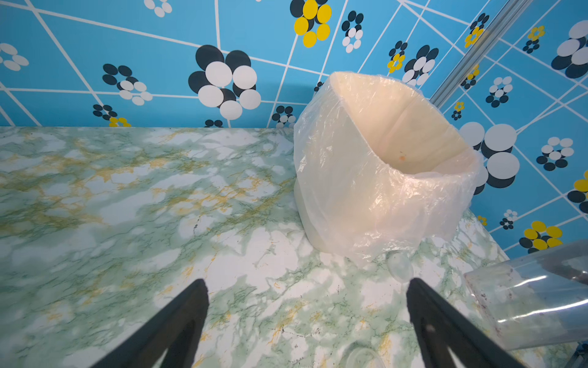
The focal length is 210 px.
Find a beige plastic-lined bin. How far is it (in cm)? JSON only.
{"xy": [350, 197], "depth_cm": 24.2}
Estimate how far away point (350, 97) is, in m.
0.36
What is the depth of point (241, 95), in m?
0.53
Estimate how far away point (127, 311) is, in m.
0.29
